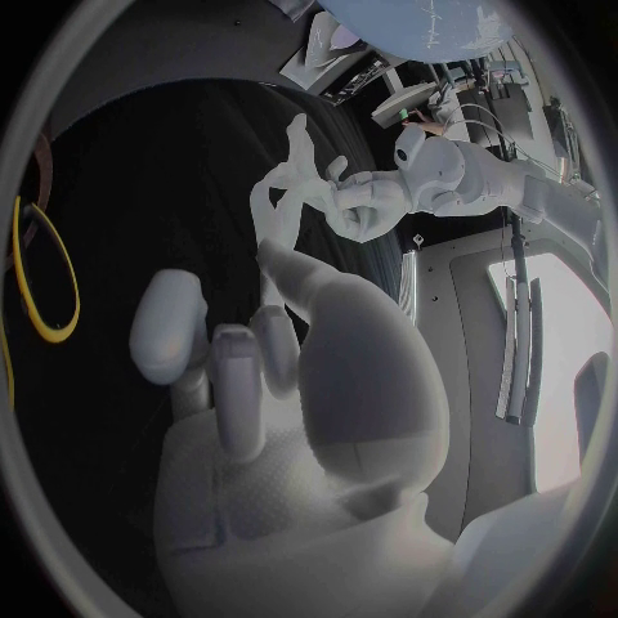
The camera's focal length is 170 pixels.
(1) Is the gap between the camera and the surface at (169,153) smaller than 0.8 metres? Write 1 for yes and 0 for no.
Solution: 1
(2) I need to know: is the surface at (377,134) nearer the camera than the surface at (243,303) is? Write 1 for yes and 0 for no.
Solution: 0
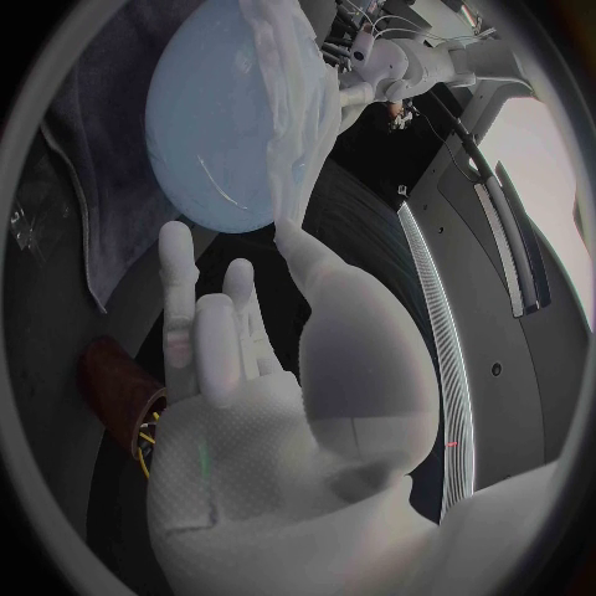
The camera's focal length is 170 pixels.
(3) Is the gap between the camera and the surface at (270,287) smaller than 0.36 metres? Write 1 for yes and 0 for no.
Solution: 0
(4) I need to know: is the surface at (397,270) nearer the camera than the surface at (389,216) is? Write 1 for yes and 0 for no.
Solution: 1
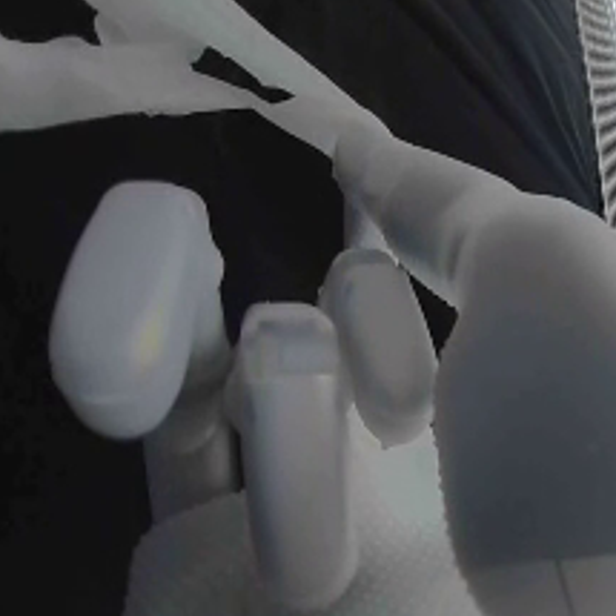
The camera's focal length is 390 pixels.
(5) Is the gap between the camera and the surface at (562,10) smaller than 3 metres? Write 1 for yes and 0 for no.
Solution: 1
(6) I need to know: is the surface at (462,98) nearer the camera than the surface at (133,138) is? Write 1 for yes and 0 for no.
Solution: 0
